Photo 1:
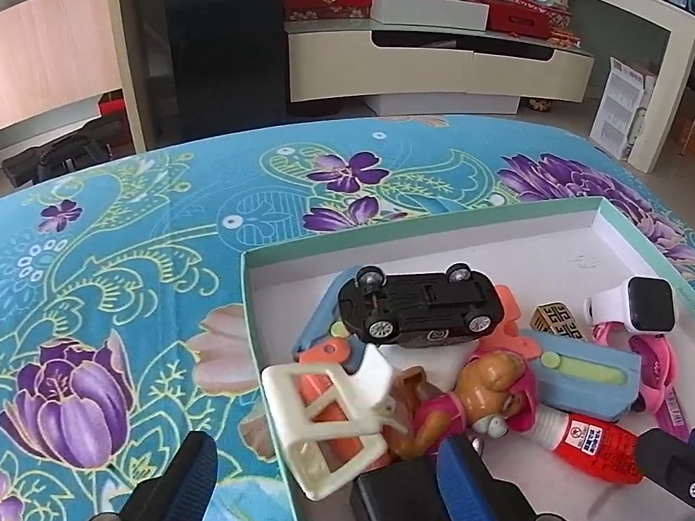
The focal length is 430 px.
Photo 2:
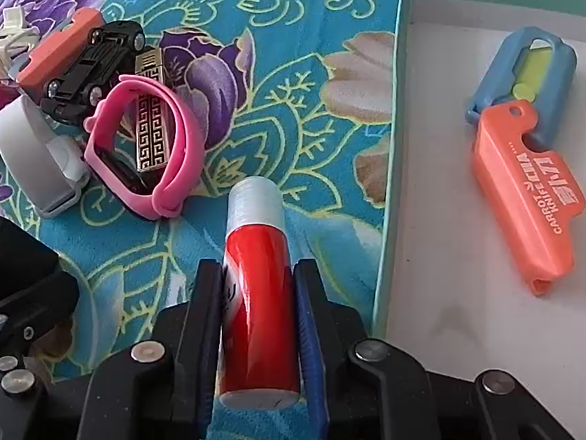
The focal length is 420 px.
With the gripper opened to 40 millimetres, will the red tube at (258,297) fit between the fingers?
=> Yes.
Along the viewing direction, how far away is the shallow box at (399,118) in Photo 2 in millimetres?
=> Approx. 153 millimetres.
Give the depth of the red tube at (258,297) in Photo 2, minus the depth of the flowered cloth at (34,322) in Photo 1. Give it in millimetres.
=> -139 millimetres.
